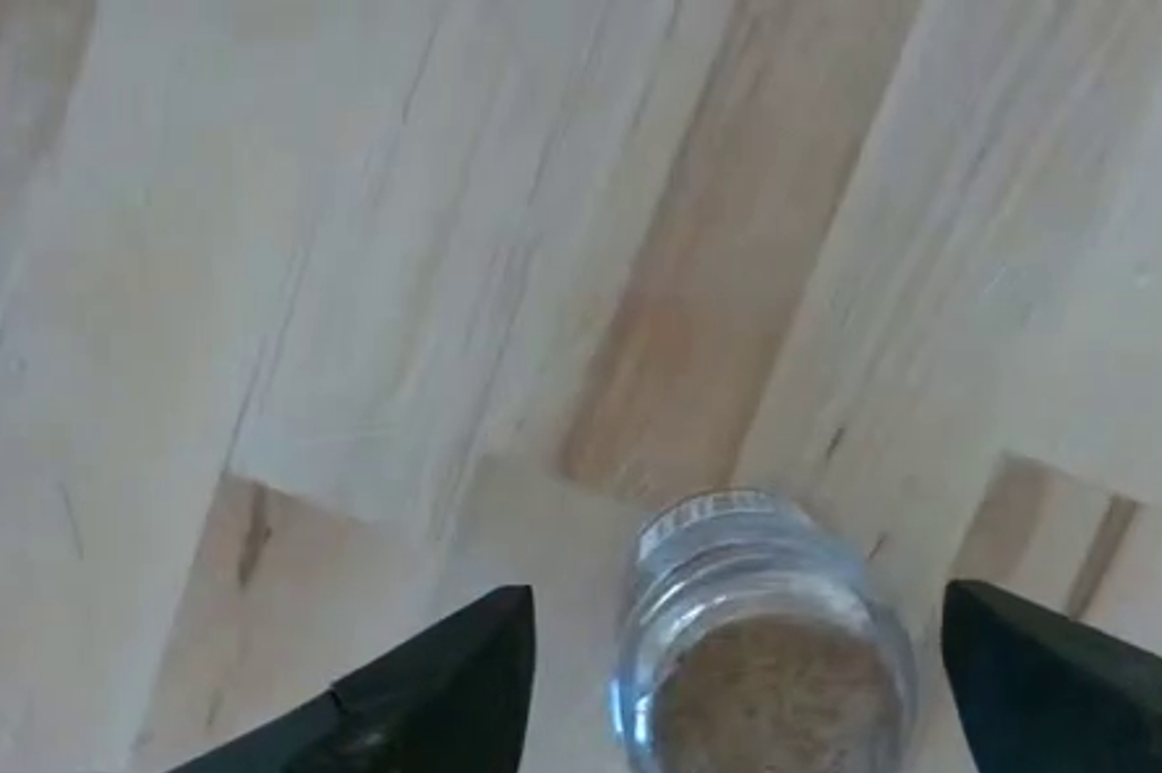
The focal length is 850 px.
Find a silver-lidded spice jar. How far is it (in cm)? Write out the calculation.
Pixel: (763, 688)
Opposite edges: (623, 642), (916, 699)
Size in pixels = √((916 − 623)² + (699 − 642)²) = 298 px
Actual size ≈ 3.6 cm
Depth = focal length × actual size / size in pixels = 850 × 3.6 / 298 = 10.3 cm
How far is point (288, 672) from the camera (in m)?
0.16
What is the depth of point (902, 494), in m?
0.15
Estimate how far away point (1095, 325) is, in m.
0.15
